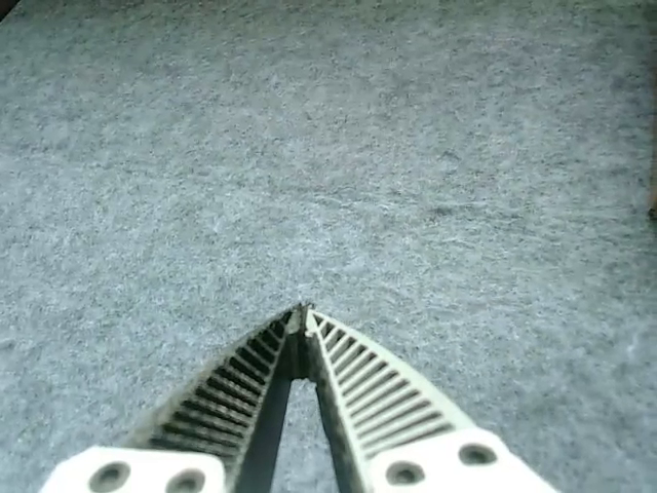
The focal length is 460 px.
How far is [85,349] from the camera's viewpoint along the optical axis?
22.0cm

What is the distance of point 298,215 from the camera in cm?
23.3

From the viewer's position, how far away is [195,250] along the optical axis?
23.6 centimetres

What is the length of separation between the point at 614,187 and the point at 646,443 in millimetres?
105

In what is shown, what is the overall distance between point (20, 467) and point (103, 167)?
0.17 metres

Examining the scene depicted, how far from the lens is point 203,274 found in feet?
0.74

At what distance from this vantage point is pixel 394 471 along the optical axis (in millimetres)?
74

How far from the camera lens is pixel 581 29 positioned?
25.5cm

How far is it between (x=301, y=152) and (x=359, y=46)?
0.09 m

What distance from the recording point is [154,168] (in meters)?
0.27

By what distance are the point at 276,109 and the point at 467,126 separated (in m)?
0.11

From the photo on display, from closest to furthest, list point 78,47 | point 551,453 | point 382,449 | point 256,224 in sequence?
point 382,449 < point 551,453 < point 256,224 < point 78,47

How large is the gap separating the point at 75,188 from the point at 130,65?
11.1 cm

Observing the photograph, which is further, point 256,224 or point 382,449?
point 256,224

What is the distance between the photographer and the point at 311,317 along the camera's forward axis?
125 millimetres

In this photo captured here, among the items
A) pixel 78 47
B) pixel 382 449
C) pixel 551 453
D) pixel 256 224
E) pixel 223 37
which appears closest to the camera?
pixel 382 449

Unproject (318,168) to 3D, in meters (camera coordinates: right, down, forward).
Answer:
(-0.005, -0.041, 0.245)

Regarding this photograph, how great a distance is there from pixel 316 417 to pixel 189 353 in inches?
2.60

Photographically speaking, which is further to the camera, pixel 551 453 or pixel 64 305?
pixel 64 305

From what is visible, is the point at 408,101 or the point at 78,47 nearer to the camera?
the point at 408,101

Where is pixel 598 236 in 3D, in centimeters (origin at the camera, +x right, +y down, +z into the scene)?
(11.1, -0.4, 19.2)

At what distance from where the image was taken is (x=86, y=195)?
27.5 cm

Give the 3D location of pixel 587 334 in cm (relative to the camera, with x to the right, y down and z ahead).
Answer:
(9.7, 3.2, 17.3)
